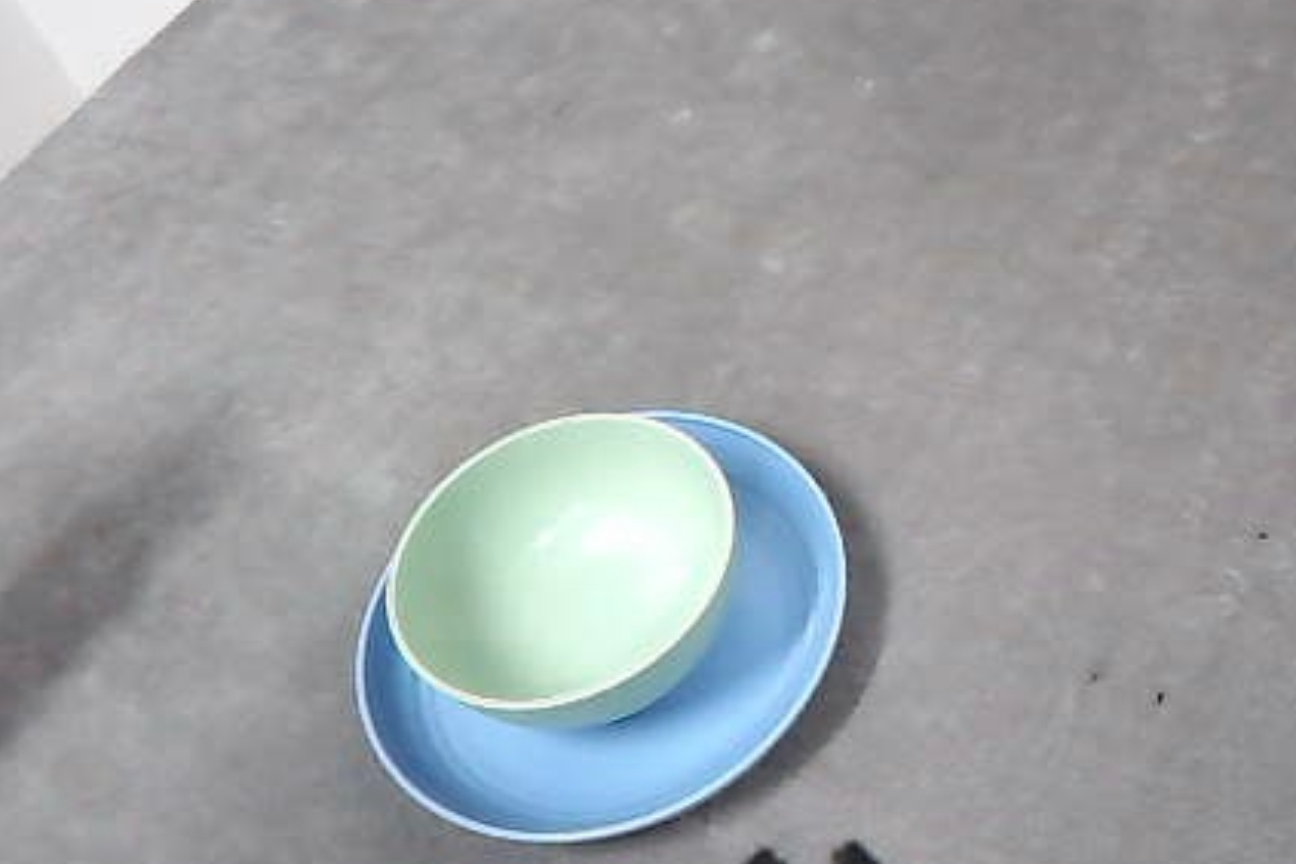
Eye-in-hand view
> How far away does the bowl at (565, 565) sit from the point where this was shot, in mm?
Approx. 568mm
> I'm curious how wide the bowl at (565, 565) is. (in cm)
Approx. 13.0cm
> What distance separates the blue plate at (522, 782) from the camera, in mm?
Approx. 527mm
